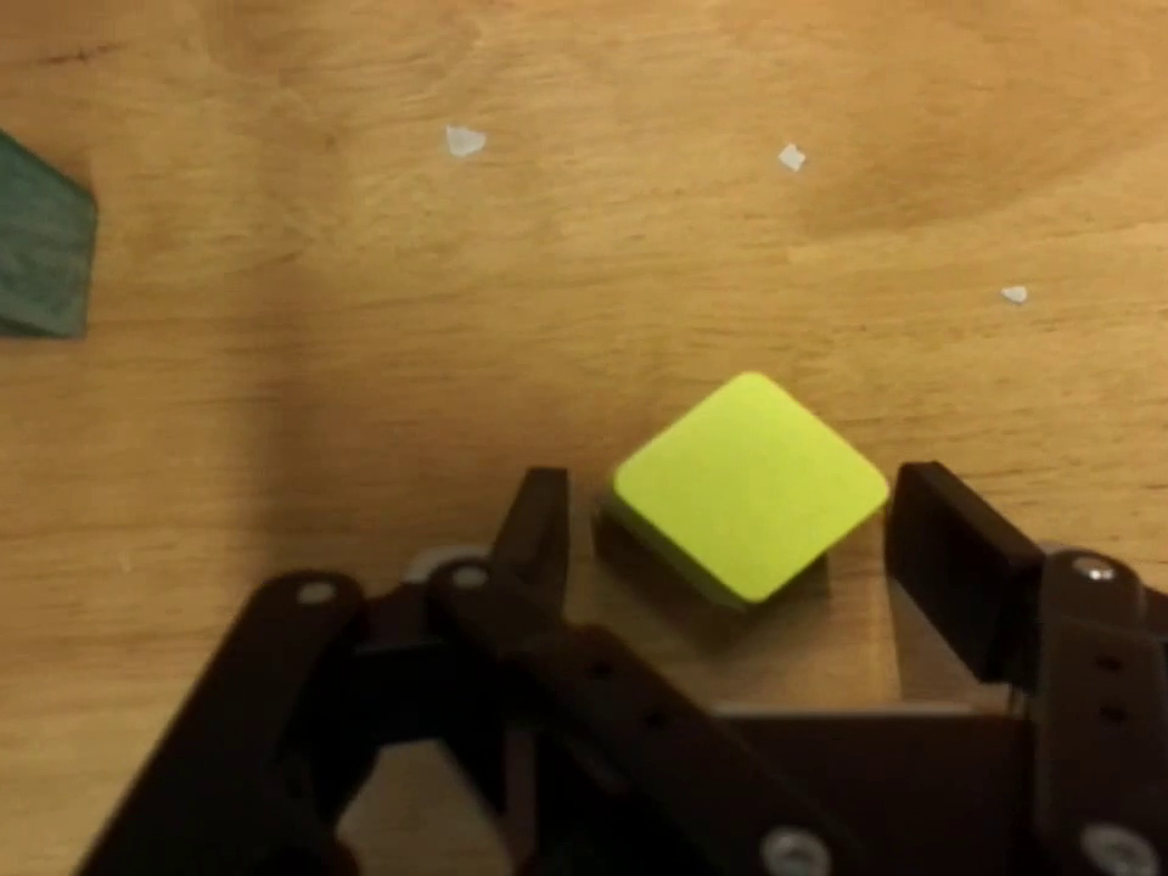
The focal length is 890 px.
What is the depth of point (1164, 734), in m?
0.084
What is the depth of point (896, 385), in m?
0.189
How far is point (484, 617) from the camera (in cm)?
11.0
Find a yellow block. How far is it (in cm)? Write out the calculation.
Position in the image: (752, 487)
Edge pixels: (660, 559), (827, 424)
Size in the image = √((827 - 660)² + (559 - 424)²) = 215 px
Real size ≈ 4.0 cm
Depth = focal length · real size / size in the image = 890 · 4.0 / 215 = 16.6 cm
